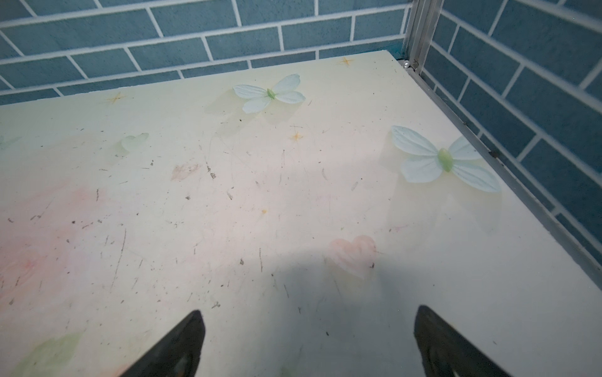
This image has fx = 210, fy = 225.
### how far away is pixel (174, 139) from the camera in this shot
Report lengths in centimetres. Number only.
26.8

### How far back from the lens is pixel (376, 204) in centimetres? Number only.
19.3

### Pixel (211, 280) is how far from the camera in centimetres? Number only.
16.3

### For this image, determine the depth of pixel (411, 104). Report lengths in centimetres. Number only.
28.1

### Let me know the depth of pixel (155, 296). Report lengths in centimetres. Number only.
15.8

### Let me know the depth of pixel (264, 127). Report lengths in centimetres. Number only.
27.1

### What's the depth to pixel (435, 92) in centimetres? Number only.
37.3

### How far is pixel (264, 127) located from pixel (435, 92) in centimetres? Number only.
31.1

